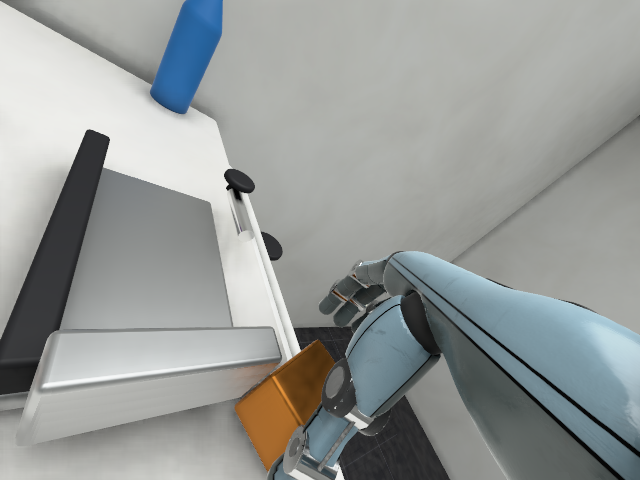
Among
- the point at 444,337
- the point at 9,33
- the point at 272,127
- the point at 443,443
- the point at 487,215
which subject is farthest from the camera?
the point at 443,443

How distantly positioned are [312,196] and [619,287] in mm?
1568

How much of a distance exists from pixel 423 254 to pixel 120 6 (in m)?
0.600

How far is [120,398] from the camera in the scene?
3.85 inches

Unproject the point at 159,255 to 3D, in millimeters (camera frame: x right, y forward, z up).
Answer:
(-132, 208, -13)

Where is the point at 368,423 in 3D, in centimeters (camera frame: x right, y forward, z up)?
(2.0, 10.4, -7.5)

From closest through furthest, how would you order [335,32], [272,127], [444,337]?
[444,337], [335,32], [272,127]

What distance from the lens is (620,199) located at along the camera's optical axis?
129.0 centimetres

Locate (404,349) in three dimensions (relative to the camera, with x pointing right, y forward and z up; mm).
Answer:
(32, 95, -41)

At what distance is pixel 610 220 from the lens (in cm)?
129.8

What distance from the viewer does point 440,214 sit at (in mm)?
1263

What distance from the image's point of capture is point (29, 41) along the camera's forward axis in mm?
323

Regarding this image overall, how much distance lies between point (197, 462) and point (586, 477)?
17.8 centimetres

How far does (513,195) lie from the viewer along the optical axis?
1.420 metres

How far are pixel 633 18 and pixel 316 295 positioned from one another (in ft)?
5.130

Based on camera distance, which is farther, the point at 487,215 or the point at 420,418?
the point at 420,418

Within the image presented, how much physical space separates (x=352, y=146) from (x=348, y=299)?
2.083 feet

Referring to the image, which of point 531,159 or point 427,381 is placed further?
point 427,381

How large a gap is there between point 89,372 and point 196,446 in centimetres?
10.0

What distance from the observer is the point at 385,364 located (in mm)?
97

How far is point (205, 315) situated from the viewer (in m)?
0.197

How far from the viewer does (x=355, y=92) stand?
654 mm
